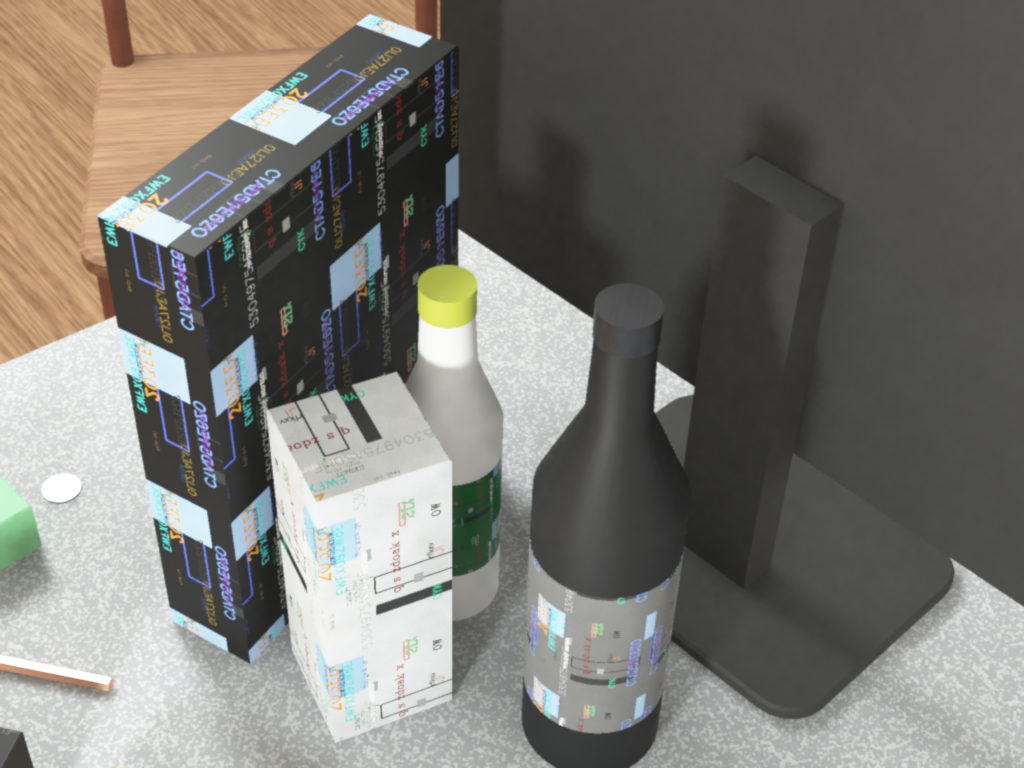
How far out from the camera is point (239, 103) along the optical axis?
199.8 cm

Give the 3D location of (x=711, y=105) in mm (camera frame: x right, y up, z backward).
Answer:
(102, 142, -839)

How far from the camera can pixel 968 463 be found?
0.826 m

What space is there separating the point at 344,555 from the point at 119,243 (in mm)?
183

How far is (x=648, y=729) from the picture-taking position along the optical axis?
883 millimetres

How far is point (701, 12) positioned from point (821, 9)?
0.075 meters

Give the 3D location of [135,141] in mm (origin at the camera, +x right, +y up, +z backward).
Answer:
(-442, 285, -1935)

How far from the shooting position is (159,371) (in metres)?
0.807

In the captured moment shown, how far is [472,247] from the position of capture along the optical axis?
1.220 m

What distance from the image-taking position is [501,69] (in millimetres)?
952

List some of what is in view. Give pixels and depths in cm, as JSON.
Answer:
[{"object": "monitor", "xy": [804, 292], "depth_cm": 82.3}, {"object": "coin", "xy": [61, 488], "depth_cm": 103.1}]

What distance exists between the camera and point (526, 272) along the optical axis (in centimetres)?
103.1

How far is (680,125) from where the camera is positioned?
2.832 feet

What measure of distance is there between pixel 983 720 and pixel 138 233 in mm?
532

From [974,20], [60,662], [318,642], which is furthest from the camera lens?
[60,662]

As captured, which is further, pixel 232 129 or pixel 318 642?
pixel 318 642

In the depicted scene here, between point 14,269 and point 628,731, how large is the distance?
6.021ft

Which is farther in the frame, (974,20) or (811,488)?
(811,488)
